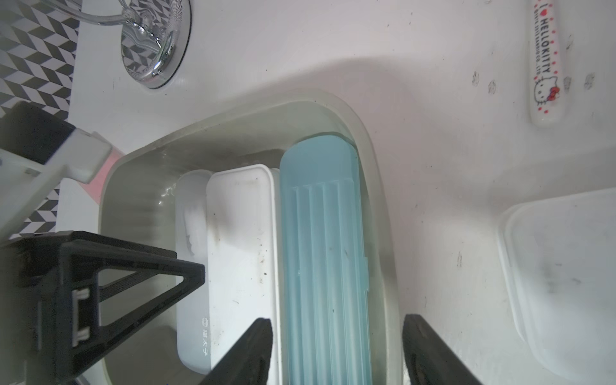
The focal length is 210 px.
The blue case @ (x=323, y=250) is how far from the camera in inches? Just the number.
6.7
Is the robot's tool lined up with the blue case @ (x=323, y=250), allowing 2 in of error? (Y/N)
Y.
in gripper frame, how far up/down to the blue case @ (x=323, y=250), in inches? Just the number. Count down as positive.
0.9
